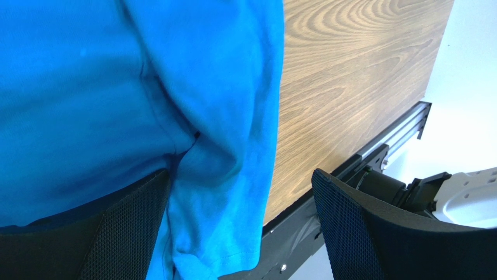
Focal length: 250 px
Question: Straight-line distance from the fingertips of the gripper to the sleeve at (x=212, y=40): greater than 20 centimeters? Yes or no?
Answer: No

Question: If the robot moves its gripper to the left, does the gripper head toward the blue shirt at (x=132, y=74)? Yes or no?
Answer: Yes

